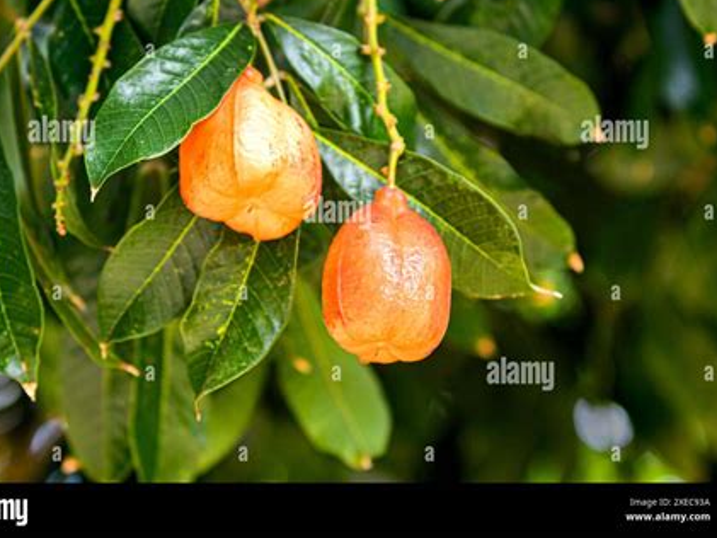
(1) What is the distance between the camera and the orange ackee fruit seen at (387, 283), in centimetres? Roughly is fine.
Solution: Approximately 89 cm.
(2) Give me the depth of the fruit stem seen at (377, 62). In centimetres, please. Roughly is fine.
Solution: I'd say 96 cm.
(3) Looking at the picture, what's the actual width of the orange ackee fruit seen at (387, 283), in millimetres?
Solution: My estimate is 59 mm.
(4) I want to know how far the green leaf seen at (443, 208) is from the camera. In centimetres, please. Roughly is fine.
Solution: Its depth is about 96 cm.
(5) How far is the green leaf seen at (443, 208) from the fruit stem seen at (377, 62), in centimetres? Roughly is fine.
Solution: My estimate is 8 cm.
